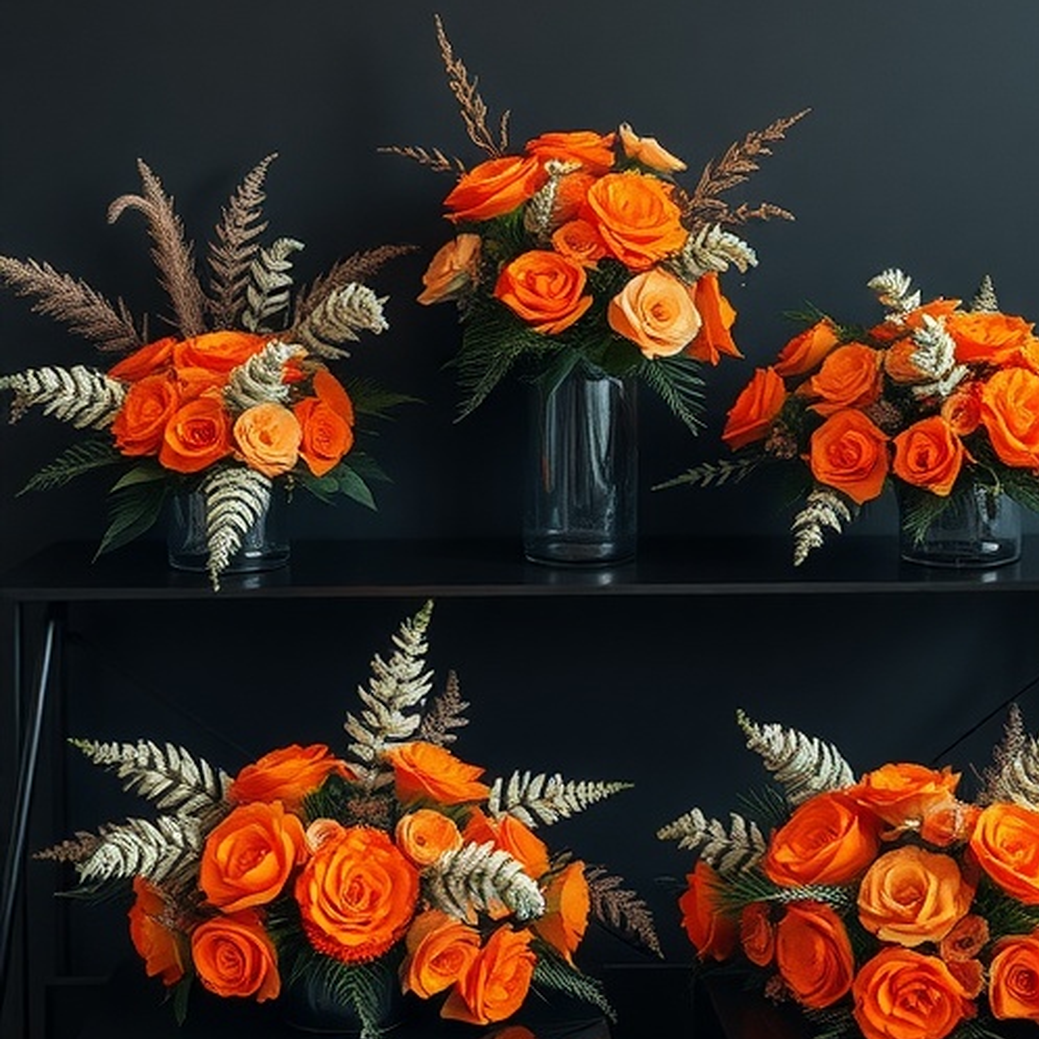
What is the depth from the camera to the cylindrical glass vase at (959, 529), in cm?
220.5
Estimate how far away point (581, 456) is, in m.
2.24
